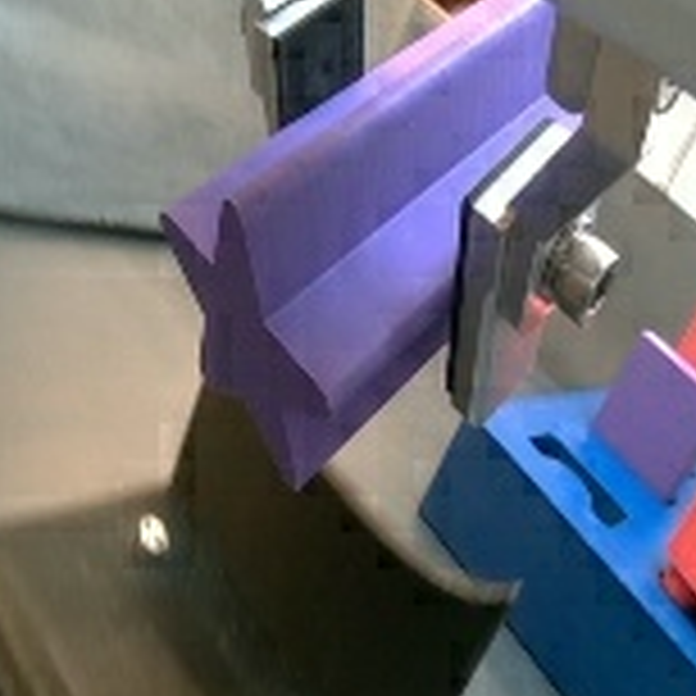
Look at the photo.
what is distance of the spot at (152, 602) to the camera -> 21.9cm
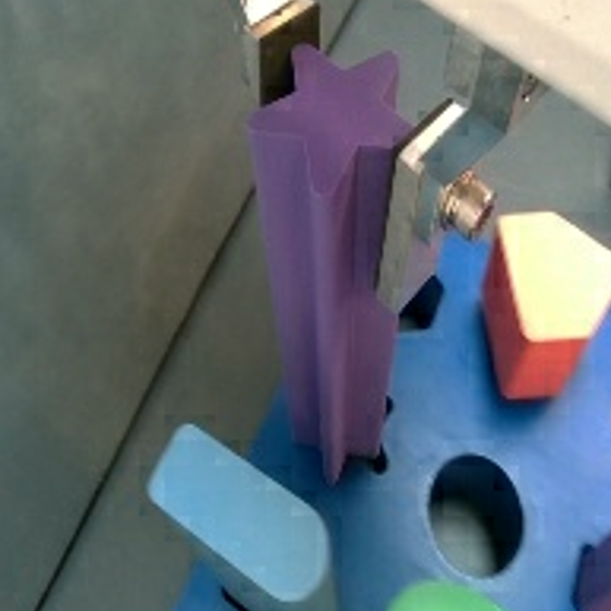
what is distance of the spot at (489, 549) to the camera -> 25.9cm
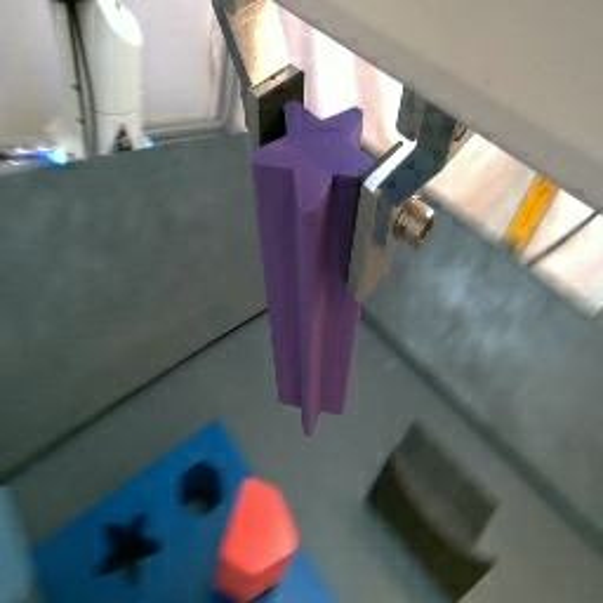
what is distance of the spot at (241, 554) to the camera -> 26.7cm
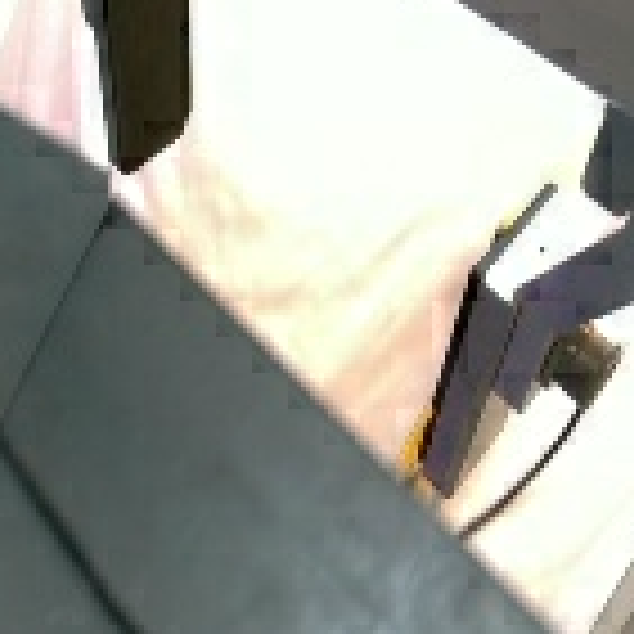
what is distance of the spot at (119, 204) to the camera -> 67.8cm
